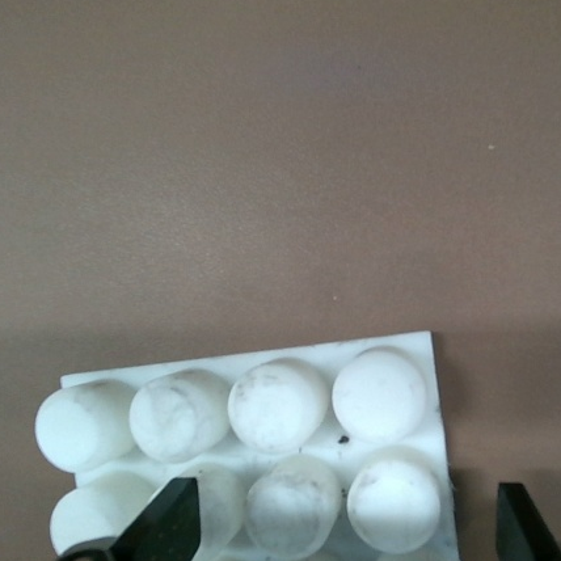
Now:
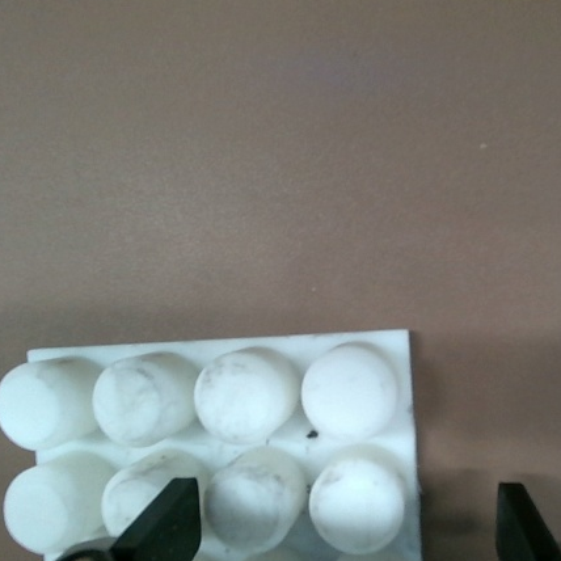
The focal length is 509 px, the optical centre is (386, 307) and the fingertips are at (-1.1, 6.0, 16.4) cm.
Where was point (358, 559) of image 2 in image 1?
[398, 557]
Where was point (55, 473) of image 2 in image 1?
[97, 494]
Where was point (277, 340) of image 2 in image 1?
[303, 350]
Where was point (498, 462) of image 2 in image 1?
[526, 453]
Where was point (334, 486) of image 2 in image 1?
[371, 488]
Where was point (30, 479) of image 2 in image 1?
[73, 501]
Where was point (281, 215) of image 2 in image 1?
[298, 228]
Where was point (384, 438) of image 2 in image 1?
[415, 438]
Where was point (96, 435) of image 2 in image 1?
[134, 455]
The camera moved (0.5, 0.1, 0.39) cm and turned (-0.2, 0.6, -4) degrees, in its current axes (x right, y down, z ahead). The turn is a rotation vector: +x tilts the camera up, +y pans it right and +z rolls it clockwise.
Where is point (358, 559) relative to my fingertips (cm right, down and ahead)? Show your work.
Same point in image 1: (398, 557)
Lens distortion: small, but there's too little parallax to triangulate reliably
Estimated depth ≈ 14.9 cm
Right of the camera = (x − centre x) × depth ÷ focal length = (358 − 386) × 14.9 ÷ 509 = -0.8 cm
Down from the camera = (y − centre y) × depth ÷ focal length = (559 − 307) × 14.9 ÷ 509 = 7.4 cm
Offset = (right, down, depth) − fingertips = (-0.8, 7.4, 14.9) − (-1.1, 6.0, 16.4) = (0.3, 1.4, -1.5) cm
Between the fingers? maybe
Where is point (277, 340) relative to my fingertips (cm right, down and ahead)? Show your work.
Same point in image 1: (303, 350)
Lens distortion: small
Without the rotation = (303, 350) rotated by (0.2, -0.6, 4) degrees = (295, 342)
Parallax in x = 295 − 277 = 18 px
Pixels from centre = 295 − 386 = -91 px
Depth = (focal length × move right − pixels from centre × move ahead) ÷ parallax = (509 × 0.5 − (-91) × 0.39) ÷ 18 = (254.5 − (-35.49)) ÷ 18 = 289.99 ÷ 18 = 16.1 cm
Right of the camera = (x − centre x) × depth ÷ focal length = (277 − 386) × 16.1 ÷ 509 = -3.4 cm
Down from the camera = (y − centre y) × depth ÷ focal length = (340 − 307) × 16.1 ÷ 509 = 1.0 cm
Offset = (right, down, depth) − fingertips = (-3.4, 1.0, 16.1) − (-1.1, 6.0, 16.4) = (-2.3, -5.0, -0.3) cm
Between the fingers? no
